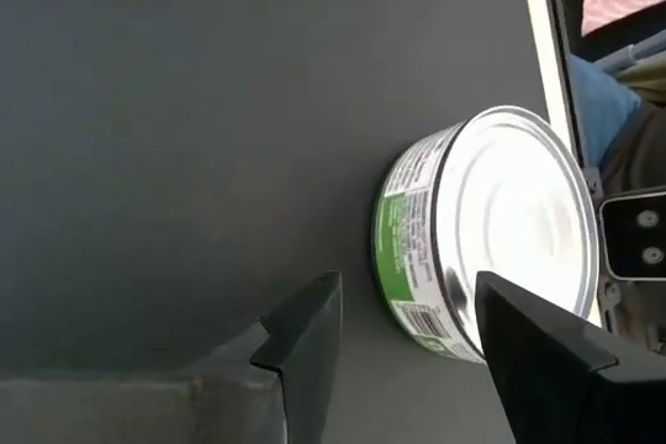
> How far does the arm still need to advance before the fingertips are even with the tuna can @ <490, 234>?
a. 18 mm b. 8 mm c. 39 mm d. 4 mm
a
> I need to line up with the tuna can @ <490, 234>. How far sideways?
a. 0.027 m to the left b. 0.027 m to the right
b
